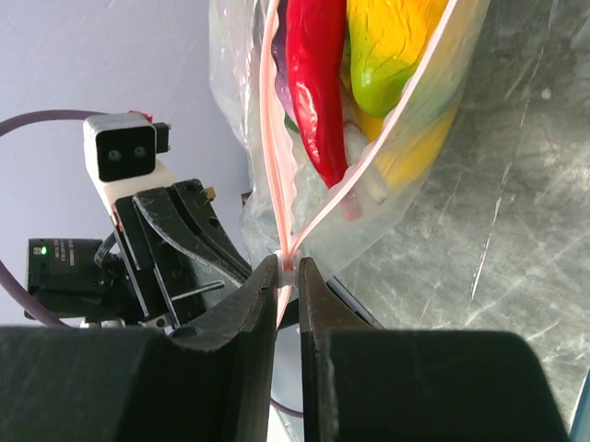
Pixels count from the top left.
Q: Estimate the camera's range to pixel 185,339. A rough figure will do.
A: About 0.06 m.
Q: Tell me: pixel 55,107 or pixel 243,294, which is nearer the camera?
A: Pixel 243,294.
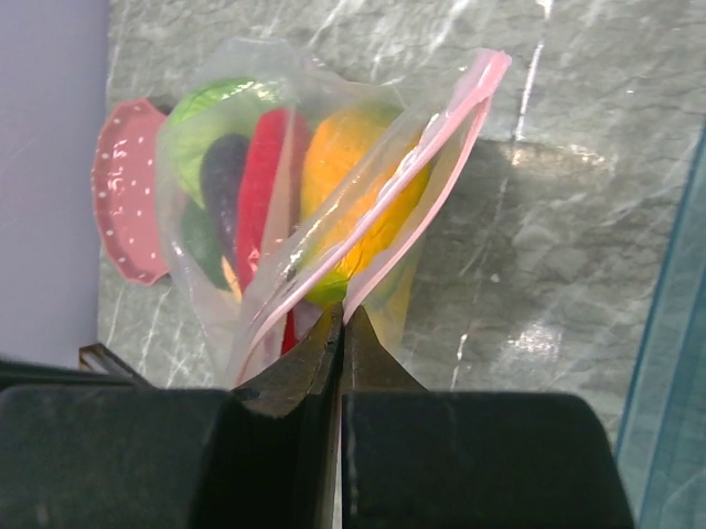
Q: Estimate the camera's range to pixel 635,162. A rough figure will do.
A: About 0.22 m.
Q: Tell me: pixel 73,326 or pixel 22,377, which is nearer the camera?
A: Pixel 22,377.
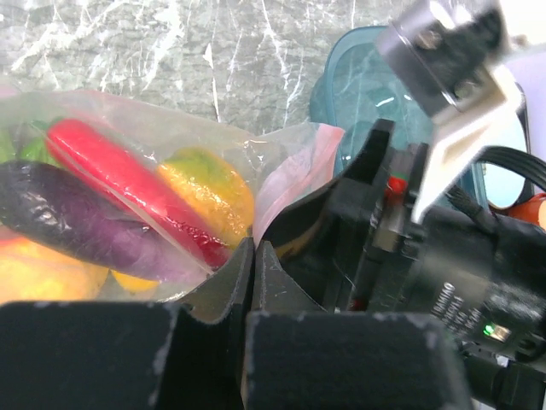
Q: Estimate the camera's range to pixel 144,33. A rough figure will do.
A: About 0.33 m.
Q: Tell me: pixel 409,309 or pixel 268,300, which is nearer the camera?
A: Pixel 268,300.
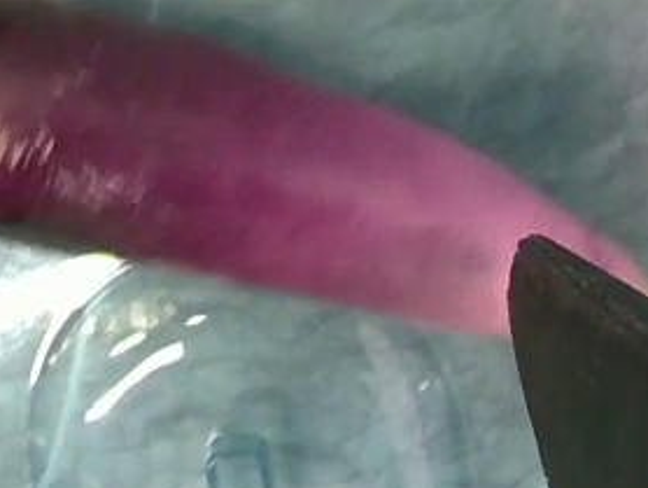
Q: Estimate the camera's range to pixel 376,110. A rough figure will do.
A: About 0.17 m.
